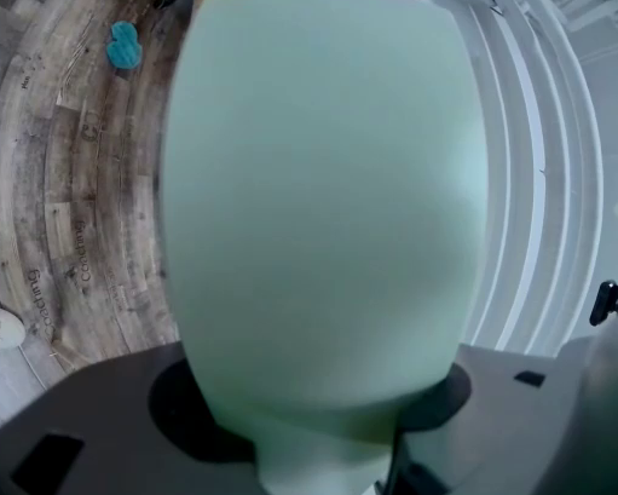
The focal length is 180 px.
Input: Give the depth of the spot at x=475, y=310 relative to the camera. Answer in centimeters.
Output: Somewhere near 86.2 centimeters.
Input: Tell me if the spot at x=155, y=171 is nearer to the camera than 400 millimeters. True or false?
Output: false
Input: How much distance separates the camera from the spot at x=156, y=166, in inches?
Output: Depth: 25.2 inches.
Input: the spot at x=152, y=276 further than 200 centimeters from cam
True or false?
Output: false
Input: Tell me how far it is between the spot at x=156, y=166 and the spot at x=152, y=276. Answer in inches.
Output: Roughly 20.0 inches.
